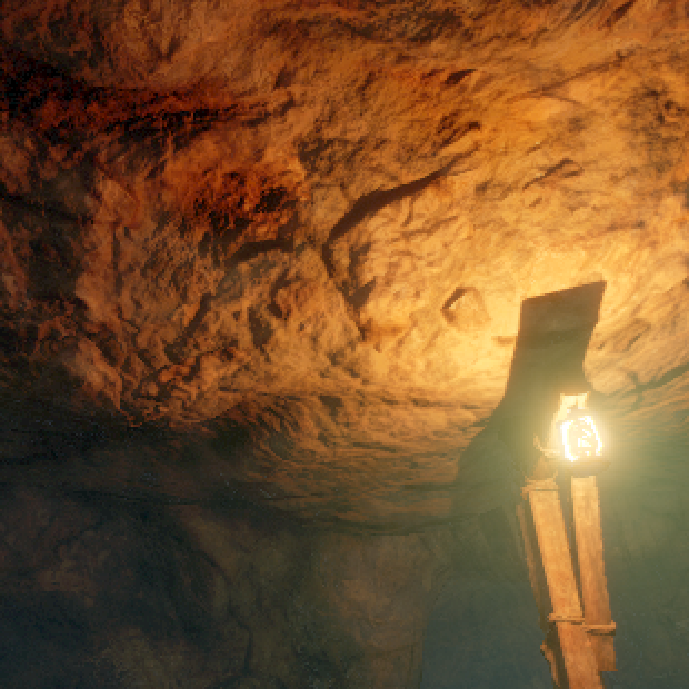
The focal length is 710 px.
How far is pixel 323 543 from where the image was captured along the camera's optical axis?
29.4 ft

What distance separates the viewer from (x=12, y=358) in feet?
15.4

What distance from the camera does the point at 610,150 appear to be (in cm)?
441

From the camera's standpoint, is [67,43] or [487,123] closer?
[67,43]

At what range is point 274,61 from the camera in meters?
3.58

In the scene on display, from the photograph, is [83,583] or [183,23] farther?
[83,583]

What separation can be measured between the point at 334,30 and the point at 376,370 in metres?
2.39

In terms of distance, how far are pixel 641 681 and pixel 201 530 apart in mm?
8478

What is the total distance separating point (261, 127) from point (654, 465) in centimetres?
667

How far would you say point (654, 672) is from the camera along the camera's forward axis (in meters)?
11.1

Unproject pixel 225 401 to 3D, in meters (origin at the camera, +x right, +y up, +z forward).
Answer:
(-0.91, -0.45, 5.25)

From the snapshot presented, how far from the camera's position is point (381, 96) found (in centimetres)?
387

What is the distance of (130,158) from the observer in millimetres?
4033

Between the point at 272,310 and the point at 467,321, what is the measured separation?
1.35m

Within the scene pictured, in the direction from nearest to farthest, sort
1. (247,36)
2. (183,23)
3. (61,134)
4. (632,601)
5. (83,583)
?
1. (183,23)
2. (247,36)
3. (61,134)
4. (83,583)
5. (632,601)

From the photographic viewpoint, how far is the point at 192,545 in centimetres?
857

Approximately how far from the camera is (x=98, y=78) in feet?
10.9

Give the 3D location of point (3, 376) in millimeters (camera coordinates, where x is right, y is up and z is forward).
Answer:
(-2428, -242, 4851)

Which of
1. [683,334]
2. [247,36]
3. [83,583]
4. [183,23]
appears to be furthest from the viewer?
[83,583]

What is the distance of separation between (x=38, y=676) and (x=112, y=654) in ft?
2.99

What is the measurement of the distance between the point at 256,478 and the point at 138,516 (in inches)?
88.0

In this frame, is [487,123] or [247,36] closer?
[247,36]

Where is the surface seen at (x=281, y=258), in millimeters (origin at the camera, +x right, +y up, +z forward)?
(-409, 492, 4451)
